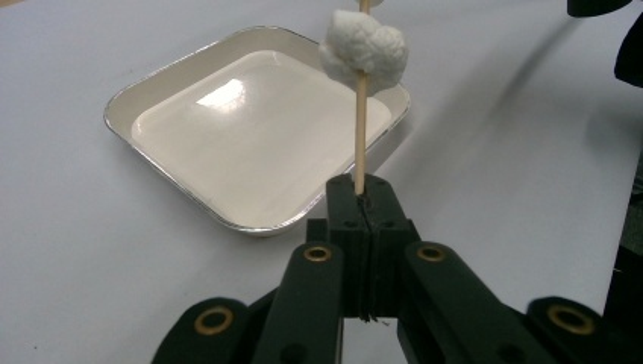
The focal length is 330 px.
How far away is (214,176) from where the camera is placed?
7.44 inches

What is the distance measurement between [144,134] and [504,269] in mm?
220

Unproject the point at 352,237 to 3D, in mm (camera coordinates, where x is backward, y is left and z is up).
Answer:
(-80, -7, -13)

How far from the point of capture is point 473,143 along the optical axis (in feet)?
0.709

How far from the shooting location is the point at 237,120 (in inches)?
8.60

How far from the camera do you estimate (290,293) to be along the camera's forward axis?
0.198ft

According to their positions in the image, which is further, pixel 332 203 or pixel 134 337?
pixel 134 337

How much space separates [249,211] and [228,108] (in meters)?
0.087

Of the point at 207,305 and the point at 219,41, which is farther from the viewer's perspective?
the point at 219,41

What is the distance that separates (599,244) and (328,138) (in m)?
0.160

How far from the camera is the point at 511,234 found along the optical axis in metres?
0.174

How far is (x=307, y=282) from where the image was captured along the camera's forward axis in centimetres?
6.3

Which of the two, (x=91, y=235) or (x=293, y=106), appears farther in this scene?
(x=293, y=106)

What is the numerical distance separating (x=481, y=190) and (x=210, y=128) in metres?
0.172

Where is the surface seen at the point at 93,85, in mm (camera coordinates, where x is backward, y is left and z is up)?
(-240, 168, 71)

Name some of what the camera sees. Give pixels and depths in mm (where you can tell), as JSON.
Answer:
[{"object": "shallow white tray", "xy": [229, 137], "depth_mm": 209}, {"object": "white marshmallow", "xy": [364, 43], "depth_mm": 100}, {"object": "thin wooden skewer", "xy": [361, 137]}]

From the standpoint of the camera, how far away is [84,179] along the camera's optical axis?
0.612ft

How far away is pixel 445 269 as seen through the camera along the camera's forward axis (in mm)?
66
